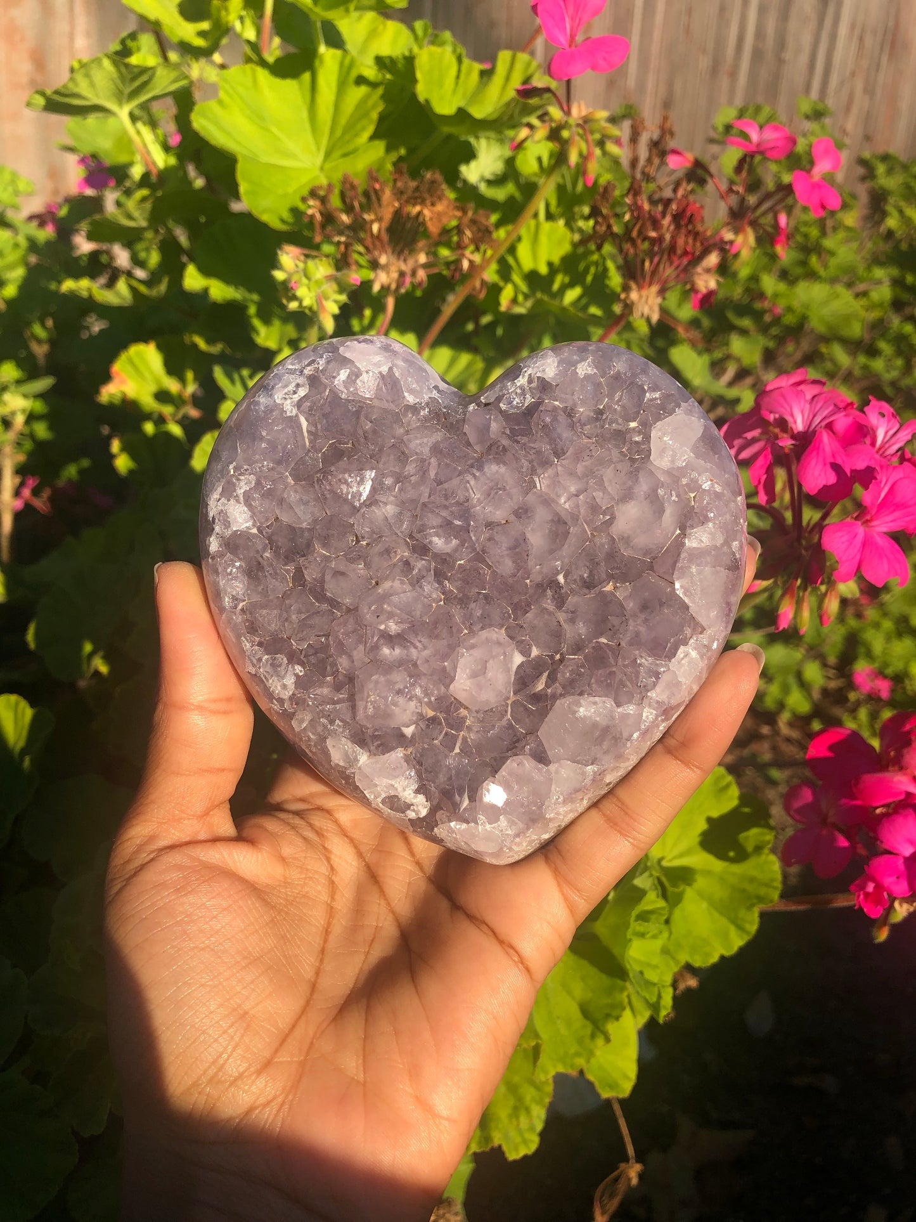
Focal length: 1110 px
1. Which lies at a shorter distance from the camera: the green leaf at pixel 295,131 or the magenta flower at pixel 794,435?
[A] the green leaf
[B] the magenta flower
[B] the magenta flower
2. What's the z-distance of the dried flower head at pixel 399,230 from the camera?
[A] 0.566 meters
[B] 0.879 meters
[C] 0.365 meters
[C] 0.365 meters
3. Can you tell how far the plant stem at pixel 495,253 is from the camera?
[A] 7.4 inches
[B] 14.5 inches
[B] 14.5 inches
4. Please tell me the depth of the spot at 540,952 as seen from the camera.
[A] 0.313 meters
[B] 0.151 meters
[A] 0.313 meters
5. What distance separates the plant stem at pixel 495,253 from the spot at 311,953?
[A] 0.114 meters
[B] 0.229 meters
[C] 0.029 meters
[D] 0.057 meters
[B] 0.229 meters
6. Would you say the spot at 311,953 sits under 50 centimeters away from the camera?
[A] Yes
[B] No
[A] Yes
